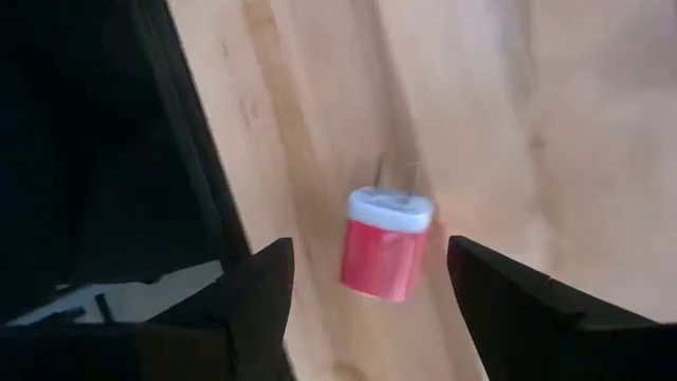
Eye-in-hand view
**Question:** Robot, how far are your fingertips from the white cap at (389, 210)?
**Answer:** 0.6 inches, roughly.

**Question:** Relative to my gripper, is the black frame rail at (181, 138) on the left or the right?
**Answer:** I'm going with left.

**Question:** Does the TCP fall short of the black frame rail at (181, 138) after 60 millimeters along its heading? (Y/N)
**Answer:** Y

